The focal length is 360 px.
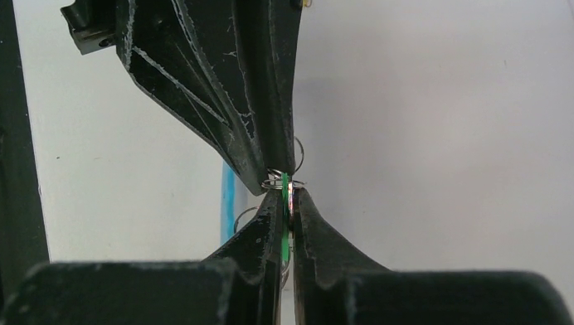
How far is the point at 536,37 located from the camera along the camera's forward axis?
48.1cm

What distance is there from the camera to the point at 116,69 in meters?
0.292

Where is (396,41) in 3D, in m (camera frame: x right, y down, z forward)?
(0.124, -0.138, 0.398)

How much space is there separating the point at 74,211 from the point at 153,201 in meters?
0.056

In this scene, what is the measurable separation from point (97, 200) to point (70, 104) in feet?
0.257

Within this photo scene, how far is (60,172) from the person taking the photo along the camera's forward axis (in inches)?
10.59

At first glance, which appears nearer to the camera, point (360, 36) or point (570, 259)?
point (360, 36)

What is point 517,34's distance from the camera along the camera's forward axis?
1.539 feet

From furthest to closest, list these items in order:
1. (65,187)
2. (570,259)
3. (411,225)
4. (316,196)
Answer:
(570,259)
(411,225)
(316,196)
(65,187)

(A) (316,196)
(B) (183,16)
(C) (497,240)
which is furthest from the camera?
(C) (497,240)

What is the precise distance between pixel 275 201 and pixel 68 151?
224mm

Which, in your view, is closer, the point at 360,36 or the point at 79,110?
the point at 79,110

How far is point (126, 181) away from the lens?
284 millimetres

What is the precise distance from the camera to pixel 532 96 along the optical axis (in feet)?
1.512

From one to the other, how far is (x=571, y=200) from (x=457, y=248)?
205mm

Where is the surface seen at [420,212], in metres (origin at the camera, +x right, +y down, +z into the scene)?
(0.141, 0.053, 0.375)

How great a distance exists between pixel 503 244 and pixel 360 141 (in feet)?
0.703

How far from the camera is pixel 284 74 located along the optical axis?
0.138m

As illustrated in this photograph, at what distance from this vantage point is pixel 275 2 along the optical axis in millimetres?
120

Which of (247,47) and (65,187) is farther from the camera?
(65,187)

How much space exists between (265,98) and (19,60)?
0.807 ft

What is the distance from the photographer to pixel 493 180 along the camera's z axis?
416 millimetres

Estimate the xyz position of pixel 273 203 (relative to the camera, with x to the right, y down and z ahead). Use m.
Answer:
(-0.005, 0.014, 0.120)
